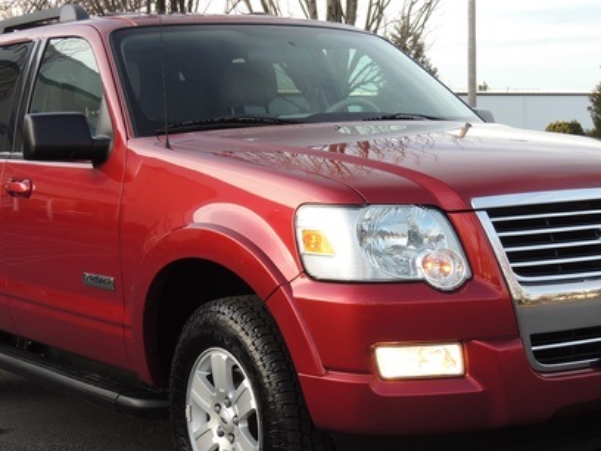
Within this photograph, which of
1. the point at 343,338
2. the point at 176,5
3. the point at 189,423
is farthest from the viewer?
the point at 176,5

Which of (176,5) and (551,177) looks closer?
(551,177)

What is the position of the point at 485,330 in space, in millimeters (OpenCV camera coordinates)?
(546, 311, 3574)

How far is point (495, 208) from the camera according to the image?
3666mm

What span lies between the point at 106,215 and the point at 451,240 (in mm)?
1599

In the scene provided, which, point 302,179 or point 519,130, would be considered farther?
point 519,130

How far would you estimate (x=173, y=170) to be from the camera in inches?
172

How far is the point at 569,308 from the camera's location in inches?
145

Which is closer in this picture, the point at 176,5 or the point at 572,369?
the point at 572,369

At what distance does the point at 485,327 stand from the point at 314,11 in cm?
837

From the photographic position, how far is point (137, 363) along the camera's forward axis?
4.61 m

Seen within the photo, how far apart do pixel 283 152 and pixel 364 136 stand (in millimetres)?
445

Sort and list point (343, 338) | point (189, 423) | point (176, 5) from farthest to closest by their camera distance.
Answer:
point (176, 5) → point (189, 423) → point (343, 338)

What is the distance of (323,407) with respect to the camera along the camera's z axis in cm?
366

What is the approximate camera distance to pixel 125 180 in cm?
460

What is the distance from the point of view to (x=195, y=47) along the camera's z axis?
16.9ft

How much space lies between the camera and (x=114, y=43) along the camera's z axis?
510 centimetres

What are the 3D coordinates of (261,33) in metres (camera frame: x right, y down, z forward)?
(-0.17, -0.85, 5.43)

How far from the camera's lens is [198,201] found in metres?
4.18

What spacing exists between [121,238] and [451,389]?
1.56 metres

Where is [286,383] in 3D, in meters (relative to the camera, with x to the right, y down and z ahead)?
(-0.04, 0.50, 3.81)

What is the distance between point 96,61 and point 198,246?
1.33m

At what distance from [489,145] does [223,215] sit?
3.30 feet
